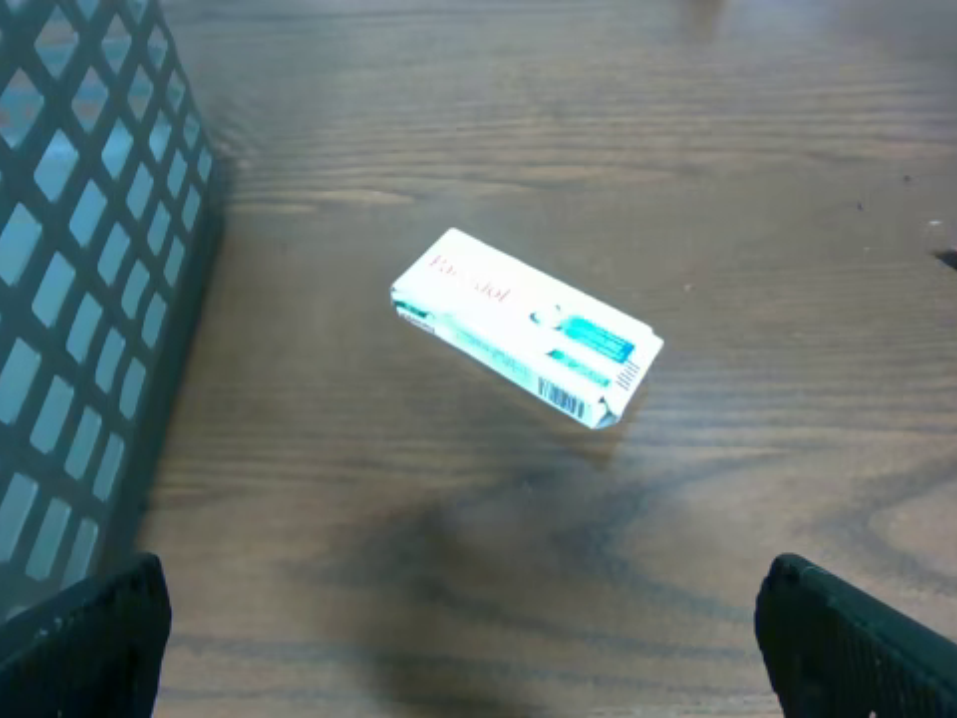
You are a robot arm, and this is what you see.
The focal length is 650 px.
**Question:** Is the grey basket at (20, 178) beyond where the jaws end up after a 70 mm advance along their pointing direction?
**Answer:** yes

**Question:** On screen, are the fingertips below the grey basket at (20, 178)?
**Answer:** yes

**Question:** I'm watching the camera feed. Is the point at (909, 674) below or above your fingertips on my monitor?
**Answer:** below

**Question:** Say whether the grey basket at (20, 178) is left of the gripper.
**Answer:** yes

